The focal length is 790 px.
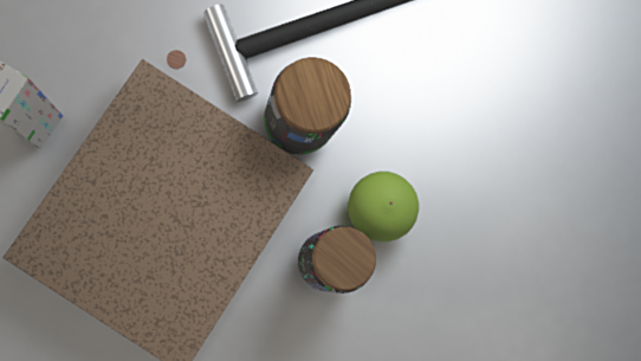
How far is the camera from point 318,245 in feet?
2.544

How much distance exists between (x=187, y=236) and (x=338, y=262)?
16.7cm

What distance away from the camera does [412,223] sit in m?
0.862

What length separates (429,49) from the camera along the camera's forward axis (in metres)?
0.949

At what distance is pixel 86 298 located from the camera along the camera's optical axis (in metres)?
0.805

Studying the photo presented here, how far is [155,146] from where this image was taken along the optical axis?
83.4 centimetres

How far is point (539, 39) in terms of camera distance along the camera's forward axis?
969 mm

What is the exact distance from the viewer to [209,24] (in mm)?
895

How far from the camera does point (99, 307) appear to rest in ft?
2.644

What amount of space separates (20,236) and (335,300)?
348 millimetres

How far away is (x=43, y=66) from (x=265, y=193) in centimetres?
29.7

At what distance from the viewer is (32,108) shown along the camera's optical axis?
0.767m

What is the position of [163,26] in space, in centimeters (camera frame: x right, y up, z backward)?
(-18.2, 17.9, -90.8)

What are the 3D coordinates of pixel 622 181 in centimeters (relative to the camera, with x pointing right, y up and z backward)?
(36.0, -0.1, -96.1)

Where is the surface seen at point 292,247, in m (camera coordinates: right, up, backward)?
(-0.032, -0.076, -0.898)
